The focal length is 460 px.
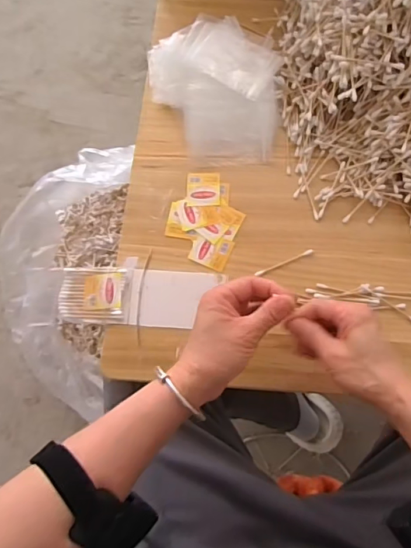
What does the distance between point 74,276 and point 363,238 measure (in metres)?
0.320

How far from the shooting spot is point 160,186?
0.538 metres

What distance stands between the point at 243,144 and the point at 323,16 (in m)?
0.161

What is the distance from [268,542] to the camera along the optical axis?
446mm

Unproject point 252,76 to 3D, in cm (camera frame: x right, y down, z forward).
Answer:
(5.8, -23.1, 52.0)

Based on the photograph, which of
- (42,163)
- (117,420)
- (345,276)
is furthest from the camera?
(42,163)

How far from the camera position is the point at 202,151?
536 millimetres

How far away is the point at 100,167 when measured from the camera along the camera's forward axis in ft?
2.889

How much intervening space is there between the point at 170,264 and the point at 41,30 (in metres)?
1.077

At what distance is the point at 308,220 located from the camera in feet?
1.647

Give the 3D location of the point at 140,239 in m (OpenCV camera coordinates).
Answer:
(-0.068, -0.041, 0.528)

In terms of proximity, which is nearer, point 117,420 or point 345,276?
point 117,420

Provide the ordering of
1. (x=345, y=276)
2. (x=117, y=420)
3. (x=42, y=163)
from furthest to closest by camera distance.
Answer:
(x=42, y=163), (x=345, y=276), (x=117, y=420)

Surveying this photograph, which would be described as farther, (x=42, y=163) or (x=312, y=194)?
(x=42, y=163)

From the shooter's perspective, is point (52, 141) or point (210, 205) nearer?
point (210, 205)

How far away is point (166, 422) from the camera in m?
0.367

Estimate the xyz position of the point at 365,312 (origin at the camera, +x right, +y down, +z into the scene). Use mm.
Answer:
(133, 31, 360)

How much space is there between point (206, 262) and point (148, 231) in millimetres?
77

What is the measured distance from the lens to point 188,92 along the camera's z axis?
0.530 meters

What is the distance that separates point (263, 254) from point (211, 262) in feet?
0.191

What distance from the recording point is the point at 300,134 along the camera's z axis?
1.672 ft

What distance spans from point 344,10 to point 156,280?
13.47 inches

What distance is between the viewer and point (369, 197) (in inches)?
19.09
